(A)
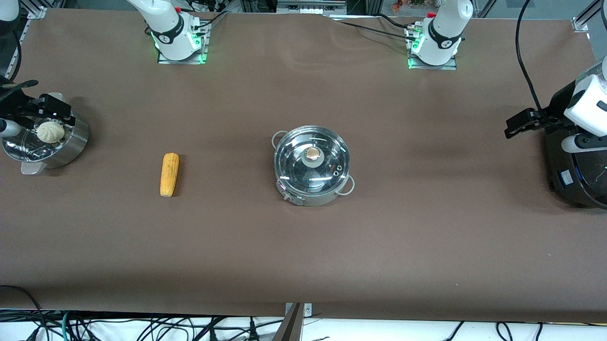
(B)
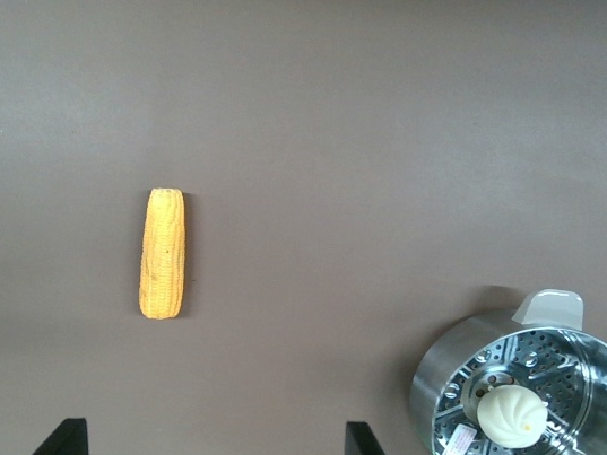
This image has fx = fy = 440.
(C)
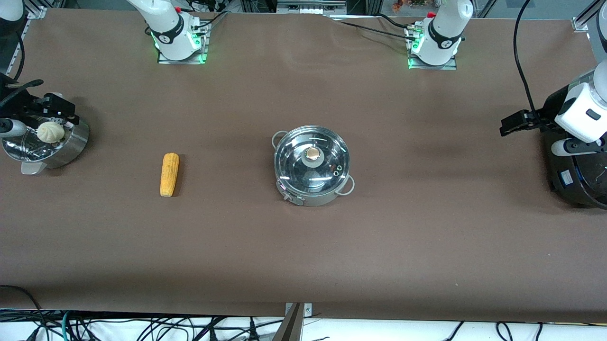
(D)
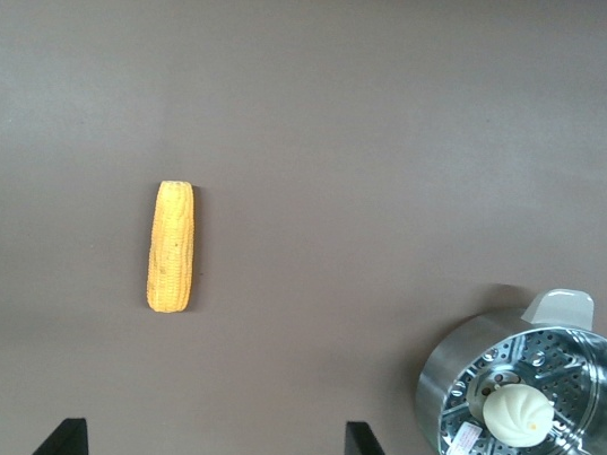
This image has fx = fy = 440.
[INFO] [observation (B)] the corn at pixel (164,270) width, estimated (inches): 2.0
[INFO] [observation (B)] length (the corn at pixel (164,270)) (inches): 6.0
